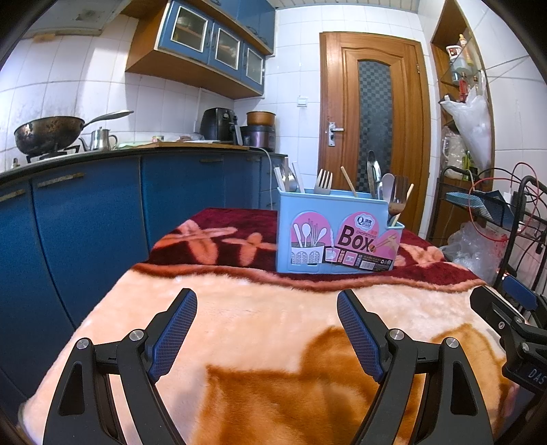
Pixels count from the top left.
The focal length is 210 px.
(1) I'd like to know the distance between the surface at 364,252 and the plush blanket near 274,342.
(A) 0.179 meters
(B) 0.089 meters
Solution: (A)
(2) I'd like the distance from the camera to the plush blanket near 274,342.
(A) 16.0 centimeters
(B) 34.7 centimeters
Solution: (A)
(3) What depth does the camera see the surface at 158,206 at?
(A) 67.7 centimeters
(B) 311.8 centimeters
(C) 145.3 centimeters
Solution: (A)
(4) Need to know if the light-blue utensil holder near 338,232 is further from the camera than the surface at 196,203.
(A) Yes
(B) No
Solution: (B)
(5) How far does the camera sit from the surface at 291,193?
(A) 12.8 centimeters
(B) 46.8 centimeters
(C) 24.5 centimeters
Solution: (C)
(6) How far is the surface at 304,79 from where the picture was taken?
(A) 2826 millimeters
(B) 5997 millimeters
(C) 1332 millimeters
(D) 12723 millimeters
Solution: (C)
